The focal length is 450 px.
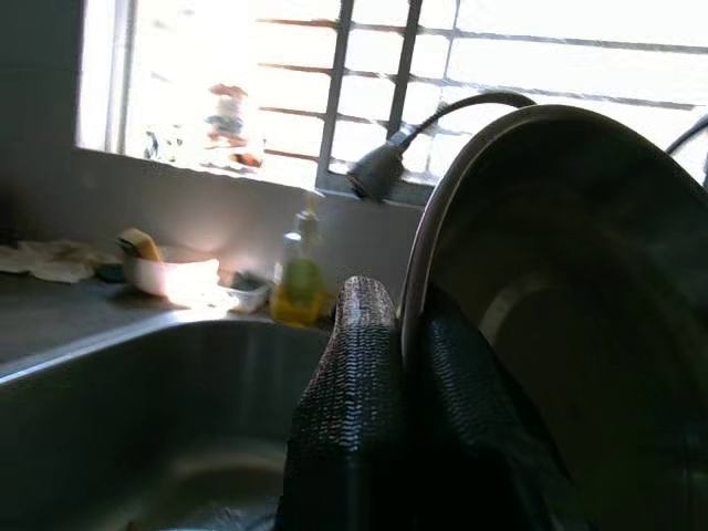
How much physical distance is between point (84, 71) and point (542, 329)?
3.072ft

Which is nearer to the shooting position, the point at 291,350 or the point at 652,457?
the point at 652,457

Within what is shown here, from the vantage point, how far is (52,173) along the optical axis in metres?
0.837

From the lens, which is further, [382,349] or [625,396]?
[625,396]

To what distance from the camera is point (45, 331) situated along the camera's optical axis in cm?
45.1

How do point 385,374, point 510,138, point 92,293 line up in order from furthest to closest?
point 92,293
point 510,138
point 385,374

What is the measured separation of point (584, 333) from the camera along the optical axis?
0.166 m

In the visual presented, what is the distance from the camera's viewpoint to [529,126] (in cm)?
11.7

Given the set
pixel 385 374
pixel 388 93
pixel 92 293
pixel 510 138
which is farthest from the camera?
pixel 388 93

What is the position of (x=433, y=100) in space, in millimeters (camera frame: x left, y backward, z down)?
(-132, -756, -270)

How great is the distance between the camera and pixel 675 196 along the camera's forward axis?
0.156 m

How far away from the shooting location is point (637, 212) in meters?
0.164

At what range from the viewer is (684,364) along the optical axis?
0.170m

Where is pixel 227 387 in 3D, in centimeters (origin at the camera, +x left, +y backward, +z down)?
(17.6, -61.5, 17.6)

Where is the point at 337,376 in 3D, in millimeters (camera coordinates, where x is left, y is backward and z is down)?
(2, -64, 17)

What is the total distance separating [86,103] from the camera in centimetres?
82.3

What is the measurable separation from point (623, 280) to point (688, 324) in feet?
0.092

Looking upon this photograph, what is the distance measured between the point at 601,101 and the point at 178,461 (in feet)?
2.740

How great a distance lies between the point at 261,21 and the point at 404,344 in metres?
0.844

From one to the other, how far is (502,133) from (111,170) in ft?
2.784

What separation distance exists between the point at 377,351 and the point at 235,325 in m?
0.570

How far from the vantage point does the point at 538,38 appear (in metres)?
0.744

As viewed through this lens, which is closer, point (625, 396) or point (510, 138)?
point (510, 138)
